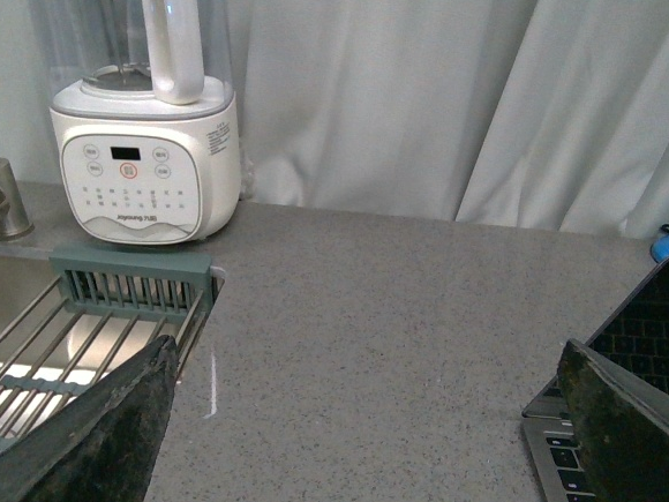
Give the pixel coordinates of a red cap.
No red cap visible
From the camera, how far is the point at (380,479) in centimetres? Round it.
33cm
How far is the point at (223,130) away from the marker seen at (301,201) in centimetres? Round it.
Not found
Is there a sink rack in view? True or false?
True
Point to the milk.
Not visible
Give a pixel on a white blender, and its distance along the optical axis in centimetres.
(150,157), 49cm
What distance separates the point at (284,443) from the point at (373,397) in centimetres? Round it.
9cm
